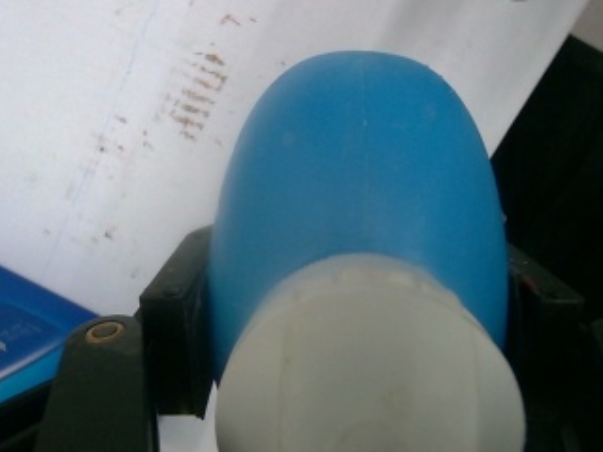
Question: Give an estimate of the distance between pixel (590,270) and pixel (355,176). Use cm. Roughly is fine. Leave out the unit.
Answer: 43

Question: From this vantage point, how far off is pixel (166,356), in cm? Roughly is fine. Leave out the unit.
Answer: 8

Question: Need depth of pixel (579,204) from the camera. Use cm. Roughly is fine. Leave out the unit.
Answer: 40

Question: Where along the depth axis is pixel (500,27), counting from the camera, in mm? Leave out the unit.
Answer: 319

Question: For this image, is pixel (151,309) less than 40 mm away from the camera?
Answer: No.

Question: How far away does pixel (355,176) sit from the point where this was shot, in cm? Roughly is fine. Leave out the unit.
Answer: 7

